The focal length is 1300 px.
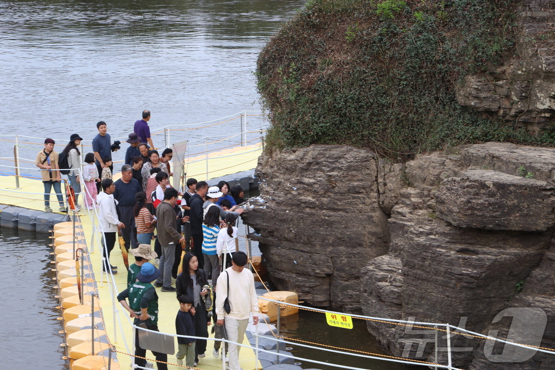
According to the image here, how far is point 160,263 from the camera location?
22531mm

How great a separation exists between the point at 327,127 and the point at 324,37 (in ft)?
7.55

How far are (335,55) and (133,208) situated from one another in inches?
204

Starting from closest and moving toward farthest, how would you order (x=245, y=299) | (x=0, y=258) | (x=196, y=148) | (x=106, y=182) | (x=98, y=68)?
(x=245, y=299)
(x=106, y=182)
(x=0, y=258)
(x=196, y=148)
(x=98, y=68)

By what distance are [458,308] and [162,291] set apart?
549 centimetres

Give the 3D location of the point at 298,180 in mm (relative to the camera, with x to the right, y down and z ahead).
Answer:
(402, -84, 25078)

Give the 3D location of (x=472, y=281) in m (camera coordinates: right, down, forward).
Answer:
(2.94, 1.46, 19.61)

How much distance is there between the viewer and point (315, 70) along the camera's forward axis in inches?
1031

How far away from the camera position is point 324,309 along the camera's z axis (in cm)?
2523

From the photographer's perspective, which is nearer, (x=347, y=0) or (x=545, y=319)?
(x=545, y=319)

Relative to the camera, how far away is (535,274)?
777 inches

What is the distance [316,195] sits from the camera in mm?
24766

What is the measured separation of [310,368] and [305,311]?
4.89m

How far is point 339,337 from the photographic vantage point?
75.8ft

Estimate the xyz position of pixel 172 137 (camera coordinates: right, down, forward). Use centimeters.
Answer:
(-465, -212, 5741)

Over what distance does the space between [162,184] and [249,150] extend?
68.8ft

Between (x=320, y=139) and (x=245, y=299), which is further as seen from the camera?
(x=320, y=139)

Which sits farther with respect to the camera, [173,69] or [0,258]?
[173,69]

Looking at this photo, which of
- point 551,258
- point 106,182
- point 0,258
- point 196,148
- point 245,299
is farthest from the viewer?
point 196,148

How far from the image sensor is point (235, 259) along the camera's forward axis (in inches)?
641

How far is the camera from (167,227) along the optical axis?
21.2 meters

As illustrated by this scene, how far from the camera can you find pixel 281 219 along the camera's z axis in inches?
998

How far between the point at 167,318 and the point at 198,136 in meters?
36.1
